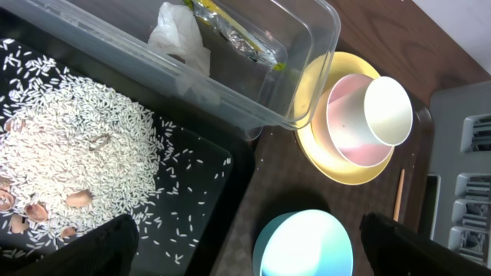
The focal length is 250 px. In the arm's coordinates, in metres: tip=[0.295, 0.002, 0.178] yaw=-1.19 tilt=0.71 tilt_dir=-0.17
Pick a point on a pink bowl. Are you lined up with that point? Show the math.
Pink bowl: pixel (365, 156)
Going straight down, the gripper lands at: (173, 191)
Offset right in the picture: about 0.224 m
Offset up in the picture: about 0.042 m
Picture right, in the arm's axes = (cos(yaw), sin(yaw)) = (cos(-1.19), sin(-1.19)) = (0.372, -0.928)
Picture up, in the arm's axes = (-sin(yaw), cos(yaw)) = (0.928, 0.372)
Move = offset right * picture right + offset up * picture up = 0.224 * (0.372, -0.928) + 0.042 * (0.928, 0.372) = (0.122, -0.192) m
Goal = tip + move = (0.295, 0.002) + (0.122, -0.192) = (0.417, -0.190) m
Distance to move = sqrt(0.122^2 + (-0.192)^2) = 0.227 m
Lined up (within 0.02 m)? 0.227 >= 0.02, so no
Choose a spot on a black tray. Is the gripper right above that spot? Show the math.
Black tray: pixel (215, 146)
Going straight down, the gripper lands at: (173, 191)
Offset right in the picture: about 0.044 m
Offset up in the picture: about 0.049 m
Picture right, in the arm's axes = (cos(yaw), sin(yaw)) = (cos(-1.19), sin(-1.19)) = (0.372, -0.928)
Picture up, in the arm's axes = (-sin(yaw), cos(yaw)) = (0.928, 0.372)
Move = offset right * picture right + offset up * picture up = 0.044 * (0.372, -0.928) + 0.049 * (0.928, 0.372) = (0.062, -0.023) m
Goal = tip + move = (0.295, 0.002) + (0.062, -0.023) = (0.357, -0.021) m
Distance to move = sqrt(0.062^2 + (-0.023)^2) = 0.066 m
Lined up (within 0.02 m)? 0.066 >= 0.02, so no
